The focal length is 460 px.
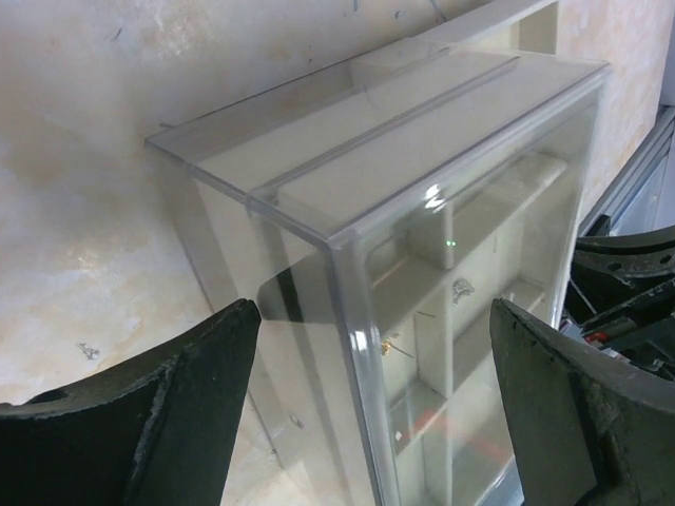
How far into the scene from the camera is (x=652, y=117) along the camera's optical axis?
0.550 meters

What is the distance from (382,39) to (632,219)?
590 millimetres

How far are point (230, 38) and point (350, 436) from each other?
148 mm

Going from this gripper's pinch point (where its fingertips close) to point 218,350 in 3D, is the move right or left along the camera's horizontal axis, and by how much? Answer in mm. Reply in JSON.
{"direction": "left", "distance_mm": 41}

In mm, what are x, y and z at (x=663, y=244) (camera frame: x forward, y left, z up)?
(281, -214, 6)

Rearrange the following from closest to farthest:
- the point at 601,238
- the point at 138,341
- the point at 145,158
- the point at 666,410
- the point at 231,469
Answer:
1. the point at 666,410
2. the point at 145,158
3. the point at 138,341
4. the point at 231,469
5. the point at 601,238

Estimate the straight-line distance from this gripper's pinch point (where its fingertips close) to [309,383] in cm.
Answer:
3.3

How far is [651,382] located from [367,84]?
0.449 ft

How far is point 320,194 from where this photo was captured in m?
0.114

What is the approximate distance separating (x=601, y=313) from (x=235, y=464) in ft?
0.864

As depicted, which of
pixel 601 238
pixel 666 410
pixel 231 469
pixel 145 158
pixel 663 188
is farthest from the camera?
pixel 663 188

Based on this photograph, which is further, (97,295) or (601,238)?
(601,238)

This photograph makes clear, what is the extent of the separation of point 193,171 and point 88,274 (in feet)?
0.207

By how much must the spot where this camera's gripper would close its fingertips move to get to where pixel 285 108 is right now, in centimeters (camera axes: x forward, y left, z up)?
(2.0, 3.0, 7.2)

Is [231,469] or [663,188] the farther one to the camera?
[663,188]

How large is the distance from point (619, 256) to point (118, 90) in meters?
0.306

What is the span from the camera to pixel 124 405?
0.074 metres

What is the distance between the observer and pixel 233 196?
0.125 m

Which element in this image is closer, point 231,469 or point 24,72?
point 24,72

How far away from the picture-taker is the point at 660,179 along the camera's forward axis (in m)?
0.669

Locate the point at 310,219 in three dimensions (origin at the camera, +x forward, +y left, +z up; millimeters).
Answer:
(107, 6, 8)

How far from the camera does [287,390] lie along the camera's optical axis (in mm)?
179

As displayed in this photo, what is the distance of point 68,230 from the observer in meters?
0.160

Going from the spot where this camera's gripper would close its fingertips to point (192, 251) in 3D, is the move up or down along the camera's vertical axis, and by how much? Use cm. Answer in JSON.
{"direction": "up", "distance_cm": 2.0}

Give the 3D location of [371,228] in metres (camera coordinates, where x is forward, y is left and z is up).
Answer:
(0.102, -0.008, 0.006)

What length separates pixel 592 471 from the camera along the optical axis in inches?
2.99

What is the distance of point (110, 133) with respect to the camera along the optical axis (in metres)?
0.157
